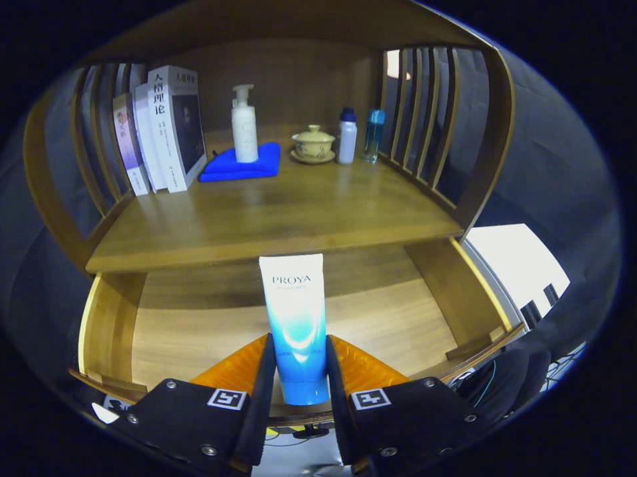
<question>how far point (250,98) from the open drawer located at (180,325)
Report lengths in inches.</question>
<answer>19.8 inches</answer>
<question>Give the pixel coordinates of the blue cloth.</question>
<answer>(241,166)</answer>
<question>Which is further off, point (405,235) or the tube?</question>
<answer>Point (405,235)</answer>
<question>Could you work out the distance between point (197,147) and point (372,310)? Report lengths in inches.</question>
<answer>18.0 inches</answer>
